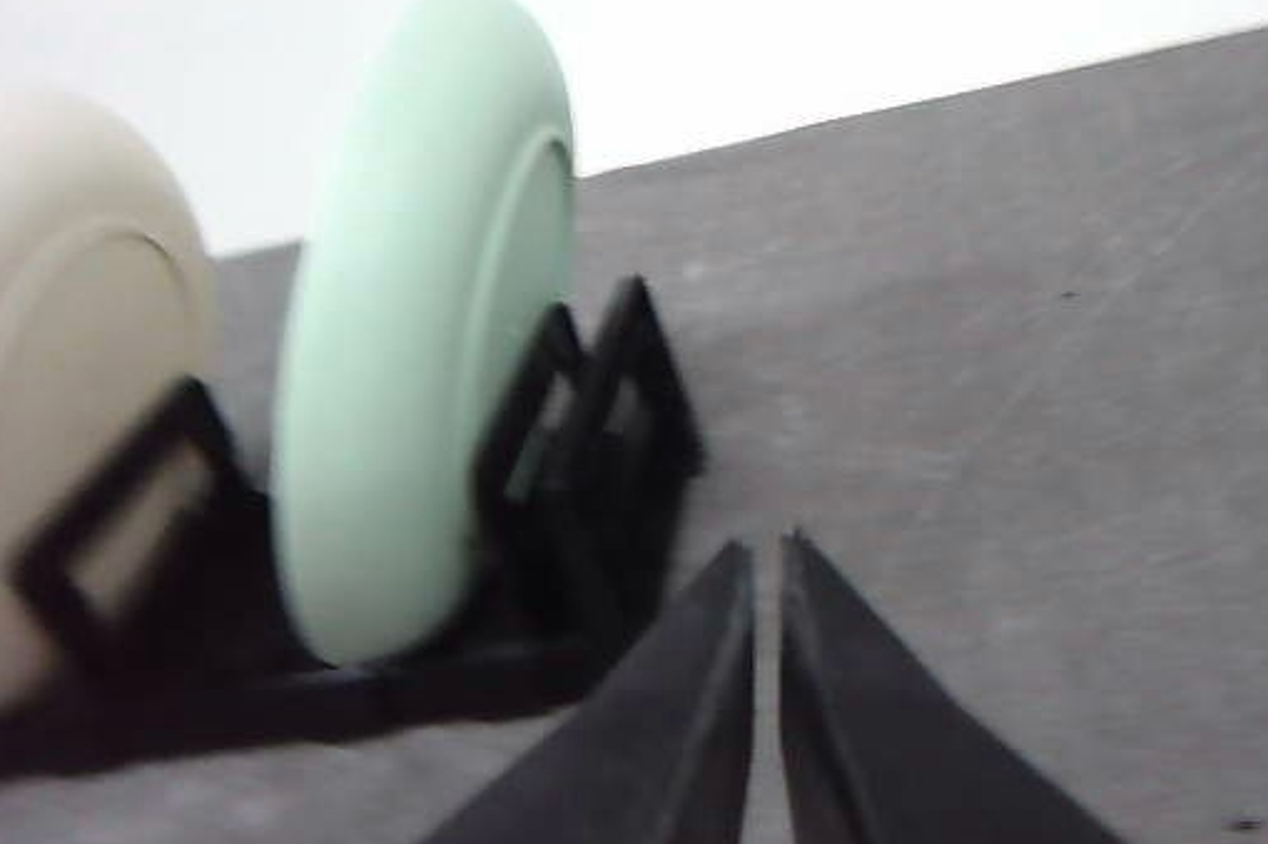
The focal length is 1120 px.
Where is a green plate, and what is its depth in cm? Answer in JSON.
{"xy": [434, 262], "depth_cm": 25.3}
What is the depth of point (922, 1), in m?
0.689
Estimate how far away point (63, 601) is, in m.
0.335
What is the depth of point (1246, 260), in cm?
44.0
